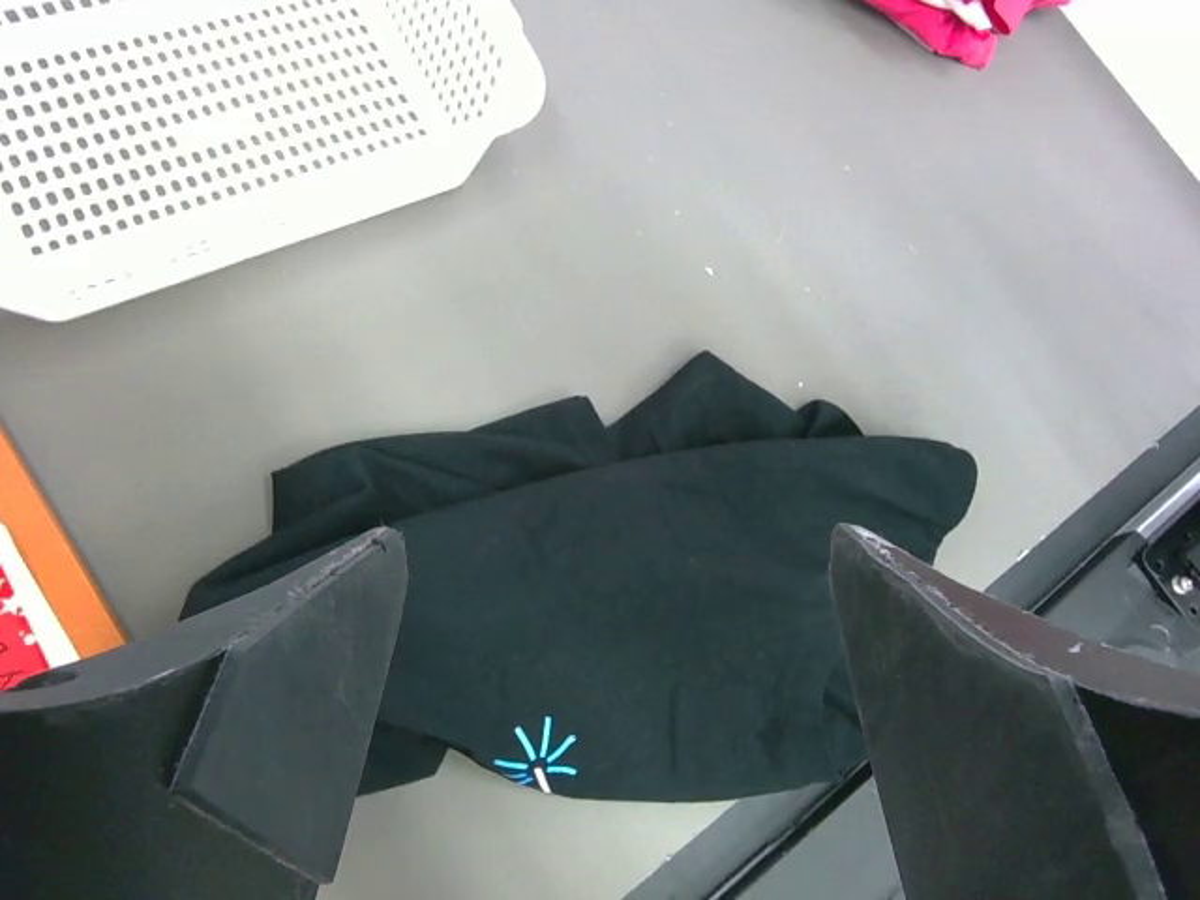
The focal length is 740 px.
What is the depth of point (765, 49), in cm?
61.6
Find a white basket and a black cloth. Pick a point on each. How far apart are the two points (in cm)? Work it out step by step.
White basket: at (197, 135), depth ≈ 47.1 cm
Black cloth: at (619, 591), depth ≈ 40.3 cm
Offset in the image plane ≈ 39.3 cm
Depth offset = 47.1 − 40.3 = 6.8 cm
Total distance = √(offset in the image plane² + depth offset²) = √(39.3² + 6.8²) = 39.9 cm
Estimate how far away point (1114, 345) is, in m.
0.616
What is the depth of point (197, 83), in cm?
48.1
